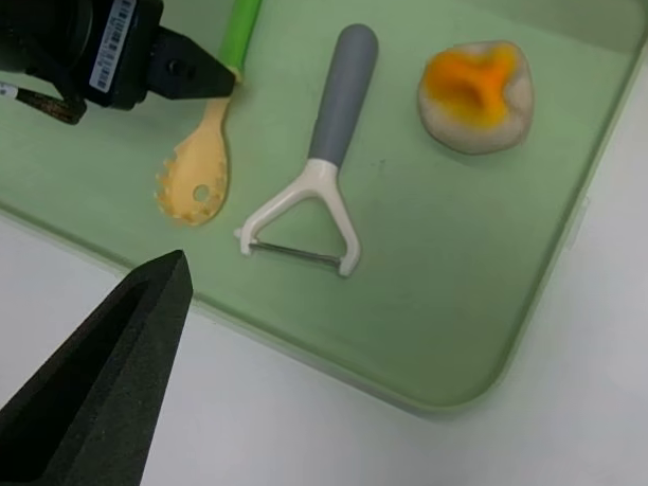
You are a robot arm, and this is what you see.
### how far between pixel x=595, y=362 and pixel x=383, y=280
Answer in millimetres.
I'd say 114 millimetres.

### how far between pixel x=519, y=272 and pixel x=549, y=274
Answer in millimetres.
I'd say 15 millimetres.

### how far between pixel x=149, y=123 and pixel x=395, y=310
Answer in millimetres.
I'd say 194 millimetres.

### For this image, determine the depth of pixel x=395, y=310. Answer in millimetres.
I'd estimate 352 millimetres.

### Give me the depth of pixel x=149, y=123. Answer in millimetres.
The depth is 433 millimetres.

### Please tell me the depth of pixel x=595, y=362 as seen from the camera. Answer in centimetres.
Somewhere near 31.9 centimetres.

